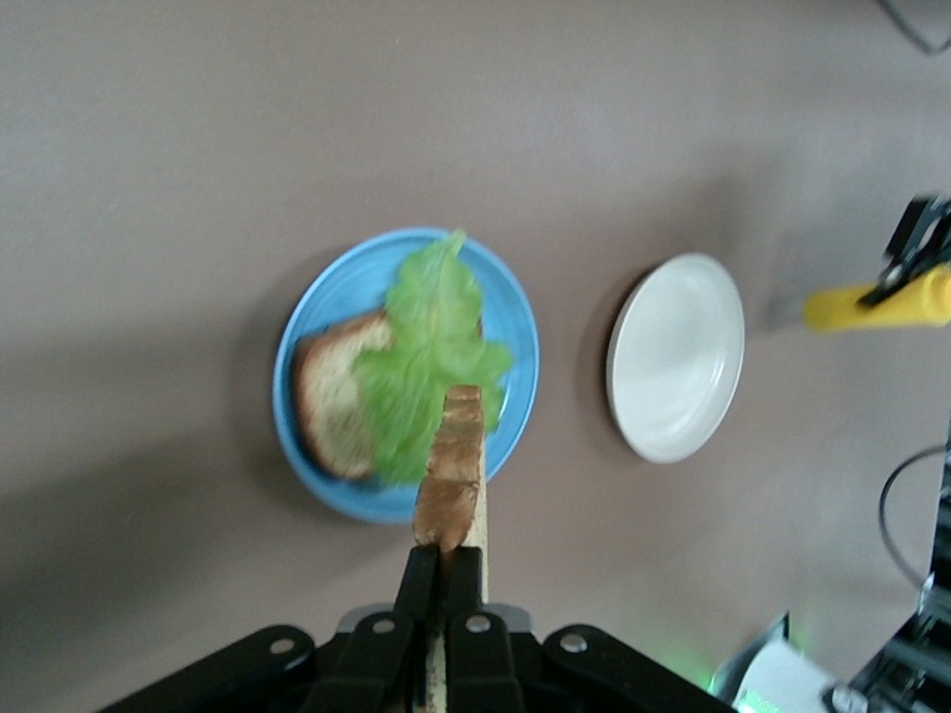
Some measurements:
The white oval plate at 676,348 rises twenty-four millimetres from the table.
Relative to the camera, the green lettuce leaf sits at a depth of three hundred ninety millimetres.
